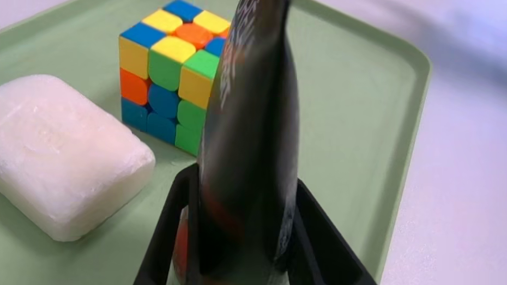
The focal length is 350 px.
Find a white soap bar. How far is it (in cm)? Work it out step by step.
Pixel: (47, 150)
Edges: (5, 196), (91, 101)
Size in pixels = √((91 - 5)² + (196 - 101)²) = 128 px
True size ≈ 6.1 cm
Distance = focal length × true size / size in pixels = 350 × 6.1 / 128 = 16.7 cm
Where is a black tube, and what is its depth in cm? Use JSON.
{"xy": [254, 102], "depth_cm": 7.6}
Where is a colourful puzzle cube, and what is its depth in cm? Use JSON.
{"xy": [171, 68], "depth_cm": 16.9}
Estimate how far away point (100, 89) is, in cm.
22.6
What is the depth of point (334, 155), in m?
0.231
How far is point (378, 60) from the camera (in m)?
0.320
